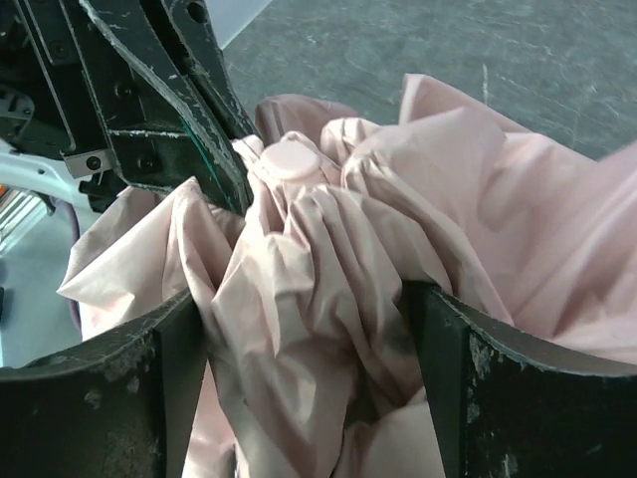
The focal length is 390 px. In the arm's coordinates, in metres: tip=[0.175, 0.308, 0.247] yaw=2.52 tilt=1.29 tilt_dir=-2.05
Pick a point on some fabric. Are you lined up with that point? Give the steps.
Fabric: at (325, 253)
Spot straight below the gripper: (311, 286)
Offset right in the picture ≈ 0.020 m
Offset up in the picture ≈ 0.001 m
Picture right, in the arm's axes = (cos(yaw), sin(yaw)) = (cos(2.52), sin(2.52)) = (-0.813, 0.582)
Picture up, in the arm's axes = (-sin(yaw), cos(yaw)) = (-0.582, -0.813)
Move = offset right · picture right + offset up · picture up = 0.020 · (-0.813, 0.582) + 0.001 · (-0.582, -0.813) = (-0.017, 0.011) m
Goal = tip + move = (0.175, 0.308) + (-0.017, 0.011) = (0.158, 0.319) m
Distance to move = √((-0.017)² + 0.011²) = 0.02025 m
Lined up (within 0.02 m)? 0.02025 ≥ 0.02, so no
